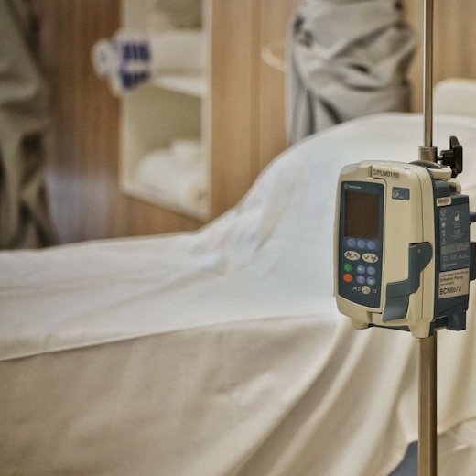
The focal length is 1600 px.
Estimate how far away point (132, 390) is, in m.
2.151
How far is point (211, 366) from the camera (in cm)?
219.1
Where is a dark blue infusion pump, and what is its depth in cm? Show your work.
Location: (404, 247)
Opposite edges: (389, 161), (418, 337)
Span in pixels = √((418 - 389)² + (337 - 161)²) = 178 px
Real span ≈ 20.7 cm
Depth = focal length · real span / span in pixels = 1600 · 20.7 / 178 = 186.1 cm
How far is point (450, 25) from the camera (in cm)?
269.5
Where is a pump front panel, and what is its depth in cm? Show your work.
Location: (361, 243)
Opposite edges: (360, 304), (362, 181)
Span in pixels = √((362 - 360)² + (304 - 181)²) = 123 px
Real span ≈ 14.4 cm
Depth = focal length · real span / span in pixels = 1600 · 14.4 / 123 = 187.3 cm
